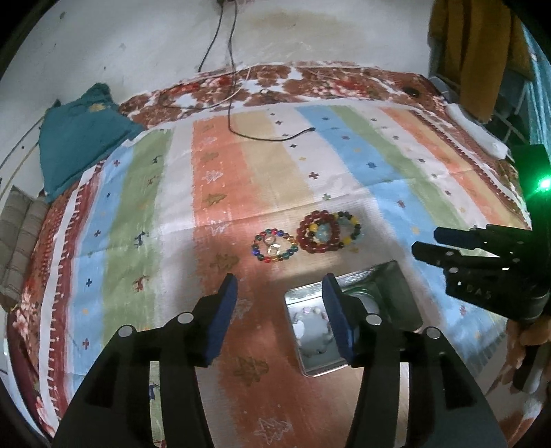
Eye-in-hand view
> Tell me the distance between the open silver tin at (399, 275) and the surface at (257, 348). Roughly is fine.
~186 mm.
> I'm trying to figure out if the surface at (309, 142) or the surface at (257, 348) is closer to the camera. Which?
The surface at (257, 348).
> Estimate the camera's range to the open silver tin at (399, 275). Roughly is fine.
~215 mm.
> What depth does the camera see the surface at (195, 92) at? Roughly is fine.
~645 mm.
> From this vantage point, how far off is the surface at (366, 93)? Roughly is fine.
~706 mm.
> Does the surface at (387, 83) sit beyond the 300 mm mark from the camera? Yes or no?
Yes.
